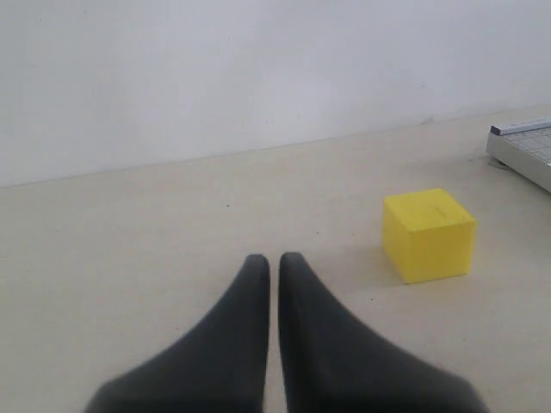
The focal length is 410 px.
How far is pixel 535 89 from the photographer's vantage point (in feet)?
2.357

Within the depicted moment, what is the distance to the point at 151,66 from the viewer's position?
0.605m

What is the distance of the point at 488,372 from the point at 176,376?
31.5 centimetres

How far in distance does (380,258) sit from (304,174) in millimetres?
205

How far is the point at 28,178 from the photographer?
0.661 m

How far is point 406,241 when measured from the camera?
37.1 centimetres

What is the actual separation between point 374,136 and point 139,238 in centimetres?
41.0

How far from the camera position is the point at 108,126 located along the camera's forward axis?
638 mm

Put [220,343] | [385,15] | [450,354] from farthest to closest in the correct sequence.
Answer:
[385,15]
[450,354]
[220,343]

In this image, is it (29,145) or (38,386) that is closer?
(38,386)

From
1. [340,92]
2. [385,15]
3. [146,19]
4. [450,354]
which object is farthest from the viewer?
[340,92]

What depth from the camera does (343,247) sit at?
0.445 metres

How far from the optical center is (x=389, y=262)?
1.364ft

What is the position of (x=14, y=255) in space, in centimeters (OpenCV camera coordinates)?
(-29.7, 7.9, 48.8)

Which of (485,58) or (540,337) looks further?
(485,58)

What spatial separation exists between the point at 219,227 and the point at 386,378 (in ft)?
1.456

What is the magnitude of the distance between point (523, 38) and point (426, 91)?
6.62 inches

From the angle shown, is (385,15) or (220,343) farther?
(385,15)

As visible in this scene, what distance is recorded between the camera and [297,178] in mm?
587

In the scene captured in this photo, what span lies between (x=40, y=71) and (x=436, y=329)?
0.589 meters

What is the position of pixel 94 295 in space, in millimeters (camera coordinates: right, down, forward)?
(-174, 107, 416)

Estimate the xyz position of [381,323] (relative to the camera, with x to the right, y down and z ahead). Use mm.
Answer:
(95, 114, 352)

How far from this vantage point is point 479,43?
66.1 centimetres
